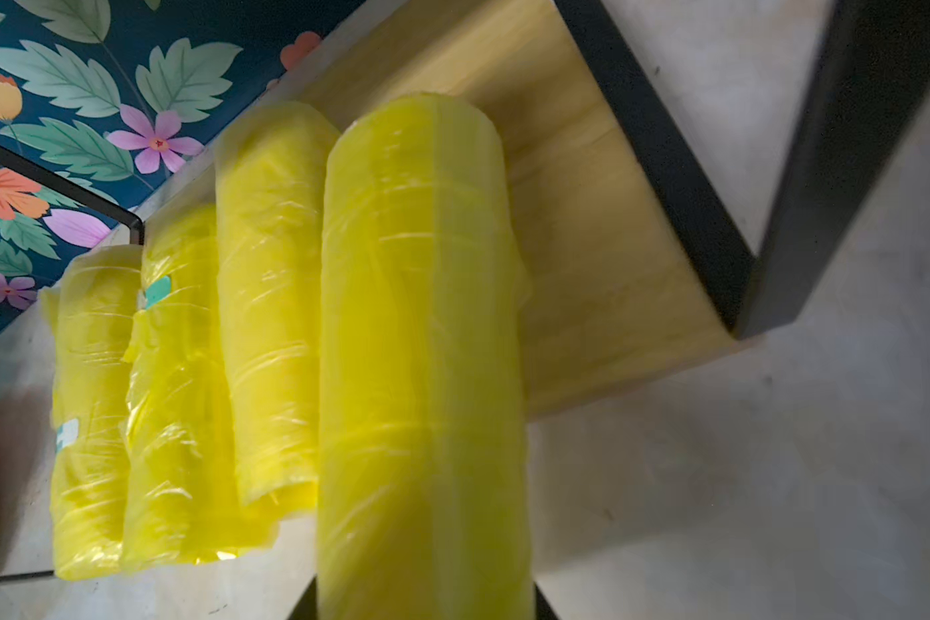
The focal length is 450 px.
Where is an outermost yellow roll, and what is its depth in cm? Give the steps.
Location: (272, 151)
Edges: (255, 501), (278, 103)
Span in the image = sqrt((278 - 255)**2 + (501 - 103)**2) = 399 px
True span ~ 13.6 cm
Distance = focal length * true span / span in the image = 450 * 13.6 / 399 = 15.3 cm
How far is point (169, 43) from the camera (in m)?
0.287
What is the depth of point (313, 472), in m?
0.119
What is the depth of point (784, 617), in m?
0.104
